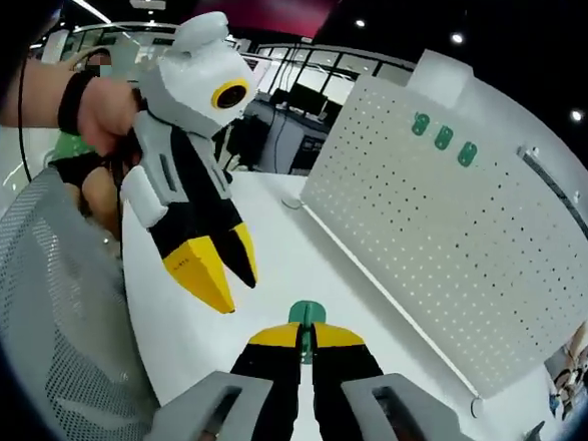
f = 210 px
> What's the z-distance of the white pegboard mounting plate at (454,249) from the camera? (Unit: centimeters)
28.2
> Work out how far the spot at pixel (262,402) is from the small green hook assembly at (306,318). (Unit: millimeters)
83
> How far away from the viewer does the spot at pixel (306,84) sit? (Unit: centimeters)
425.4
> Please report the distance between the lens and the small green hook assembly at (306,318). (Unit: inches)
4.9
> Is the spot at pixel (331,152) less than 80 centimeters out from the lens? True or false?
true
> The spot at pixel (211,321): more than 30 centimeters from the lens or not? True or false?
false
